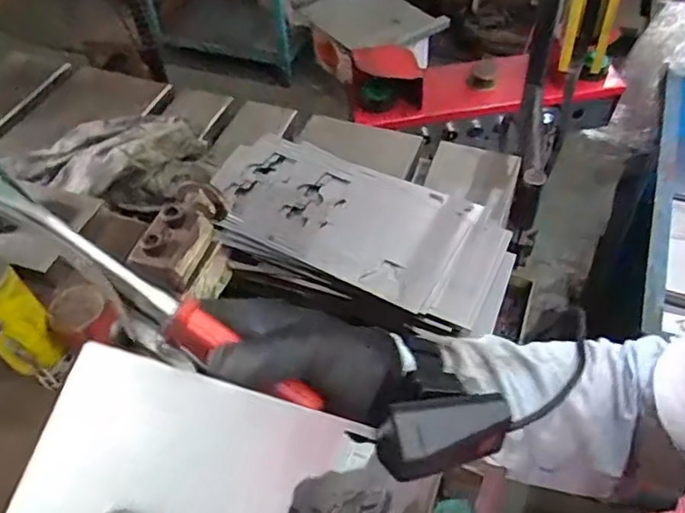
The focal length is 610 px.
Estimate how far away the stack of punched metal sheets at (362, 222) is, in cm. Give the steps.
Opposite edges: (212, 181), (506, 287)
Real span ≈ 32.3 cm
Span in the image = √((506 − 212)² + (287 − 181)²) = 313 px
Distance = focal length × real span / span in the image = 610 × 32.3 / 313 = 62.9 cm
